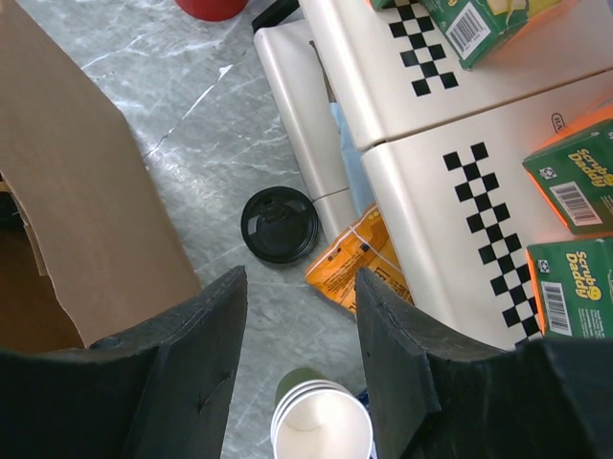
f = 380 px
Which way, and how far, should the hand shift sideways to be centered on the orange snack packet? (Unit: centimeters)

right 5.8 cm

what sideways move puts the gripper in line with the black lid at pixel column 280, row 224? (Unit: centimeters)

left 3.7 cm

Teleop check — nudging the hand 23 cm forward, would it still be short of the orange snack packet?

no

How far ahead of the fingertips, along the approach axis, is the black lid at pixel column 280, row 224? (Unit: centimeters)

roughly 21.3 cm

